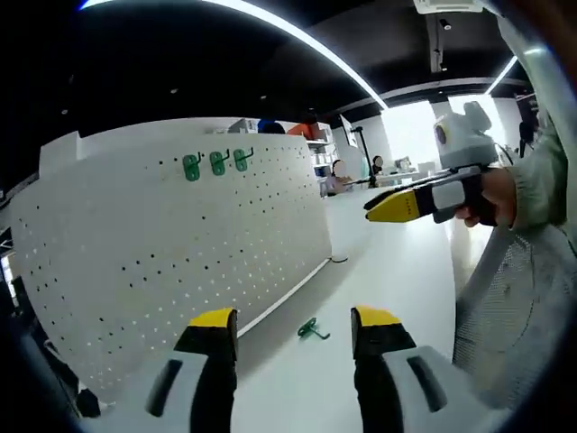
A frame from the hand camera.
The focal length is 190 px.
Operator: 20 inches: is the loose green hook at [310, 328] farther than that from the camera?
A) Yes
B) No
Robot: B) No
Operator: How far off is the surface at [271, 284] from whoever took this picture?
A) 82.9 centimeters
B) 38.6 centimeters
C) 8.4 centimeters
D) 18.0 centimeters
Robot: B) 38.6 centimeters
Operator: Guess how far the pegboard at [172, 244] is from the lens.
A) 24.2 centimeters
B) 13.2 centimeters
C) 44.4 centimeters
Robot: A) 24.2 centimeters
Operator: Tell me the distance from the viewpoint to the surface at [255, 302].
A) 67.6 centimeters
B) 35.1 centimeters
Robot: B) 35.1 centimeters
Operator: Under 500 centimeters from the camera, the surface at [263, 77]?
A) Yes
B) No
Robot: A) Yes
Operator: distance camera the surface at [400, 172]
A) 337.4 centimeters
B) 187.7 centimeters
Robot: A) 337.4 centimeters
